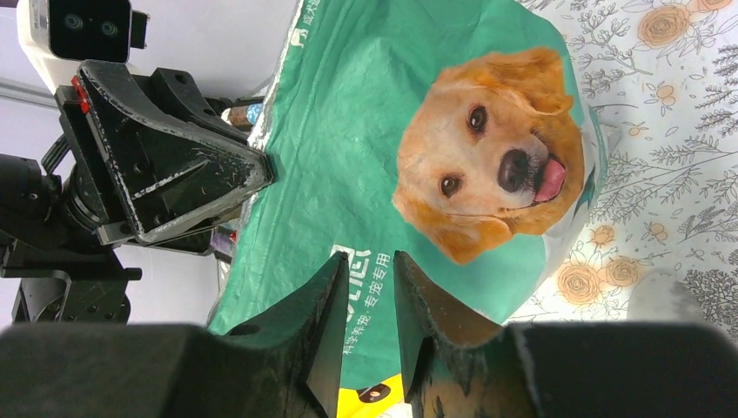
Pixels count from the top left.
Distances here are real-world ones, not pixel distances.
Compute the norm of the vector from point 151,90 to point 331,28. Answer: 14.0 cm
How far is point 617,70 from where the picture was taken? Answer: 38.3 cm
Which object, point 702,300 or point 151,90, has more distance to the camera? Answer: point 702,300
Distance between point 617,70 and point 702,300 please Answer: 23.4 cm
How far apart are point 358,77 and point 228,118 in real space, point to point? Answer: 67.2 cm
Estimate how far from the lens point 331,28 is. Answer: 14.6 cm
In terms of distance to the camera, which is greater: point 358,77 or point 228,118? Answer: point 228,118
